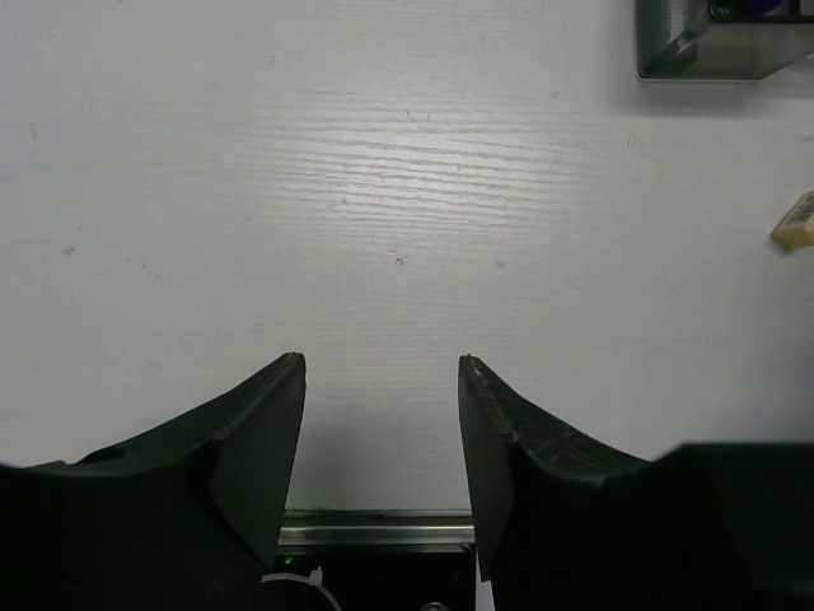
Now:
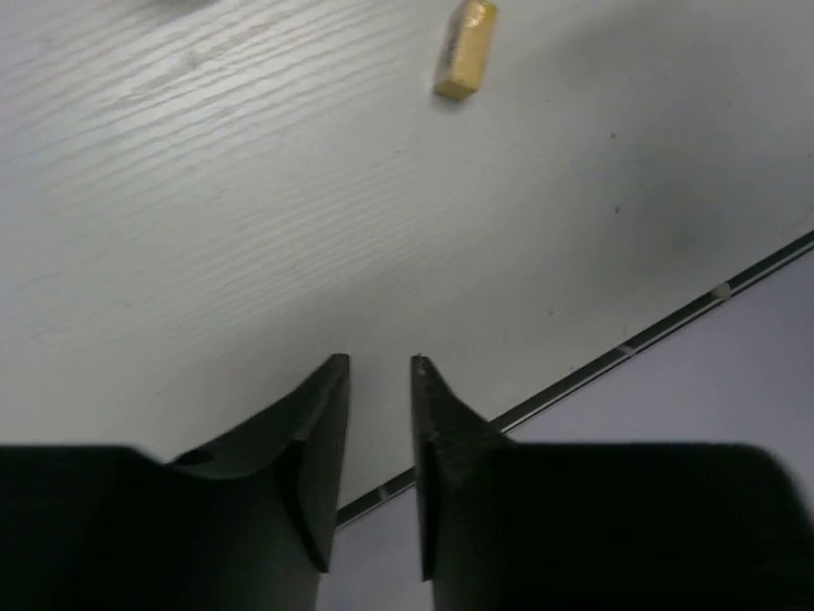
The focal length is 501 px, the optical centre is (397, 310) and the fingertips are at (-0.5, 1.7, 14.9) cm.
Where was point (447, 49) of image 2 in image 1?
[800, 211]
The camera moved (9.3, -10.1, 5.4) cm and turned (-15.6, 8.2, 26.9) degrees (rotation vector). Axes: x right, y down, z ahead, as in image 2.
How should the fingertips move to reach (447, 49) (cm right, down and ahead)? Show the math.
Same point in image 1: (800, 211)
Lens distortion: small
With the camera's turn undone = (800, 211) rotated by (15.6, -8.2, -26.9) degrees = (621, -93)
Parallax in x = 621 − 447 = 174 px
Pixels from centre = 621 − 397 = 224 px
Depth = (focal length × move right − pixels from centre × move ahead) / parallax = (501 × 9.3 − 224 × 5.4) / 174 = (4659.3 − 1209.6) / 174 = 3449.7 / 174 = 19.8 cm
Right of the camera = (x − centre x) × depth / focal length = (447 − 397) × 19.8 / 501 = 2.0 cm
Down from the camera = (y − centre y) × depth / focal length = (49 − 310) × 19.8 / 501 = -10.3 cm
From the fingertips = (right, down, depth) − fingertips = (2.0, -10.3, 19.8) − (-0.5, 1.7, 14.9) = (2.5, -12.0, 4.9) cm
Would closing now pinch that exact spot? no
